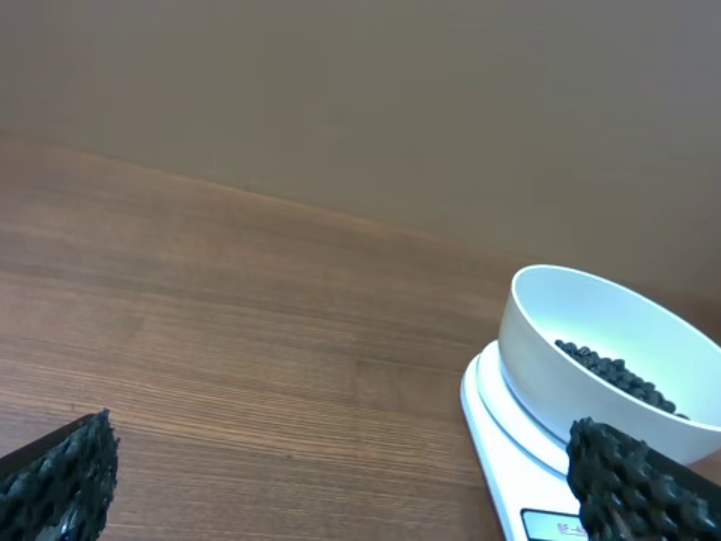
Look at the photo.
Determine the lateral and vertical displacement of the end effector required to align it with the scale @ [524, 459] in the gripper's own frame.
1: 11 cm right, then 17 cm down
2: 11 cm left, then 17 cm up
3: 11 cm left, then 17 cm down
4: 11 cm right, then 17 cm up
1
Quick sanity check: is the bowl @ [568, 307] closer than 60 cm to the end effector tips?
1: Yes
2: No
1
How far does the TCP still need to travel forward to reach the level of the scale?
1: 8 cm
2: 15 cm
3: 29 cm
4: 4 cm
2
